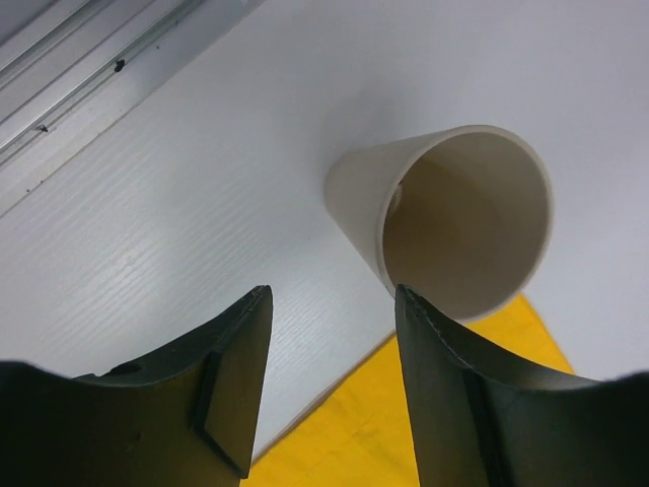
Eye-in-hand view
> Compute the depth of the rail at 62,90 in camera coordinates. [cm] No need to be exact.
23
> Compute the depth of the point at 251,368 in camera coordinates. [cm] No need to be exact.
11
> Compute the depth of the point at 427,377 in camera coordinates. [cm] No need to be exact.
10
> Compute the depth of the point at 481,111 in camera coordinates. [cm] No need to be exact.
30
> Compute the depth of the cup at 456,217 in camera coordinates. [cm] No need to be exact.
23
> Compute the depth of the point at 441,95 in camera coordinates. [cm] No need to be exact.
29
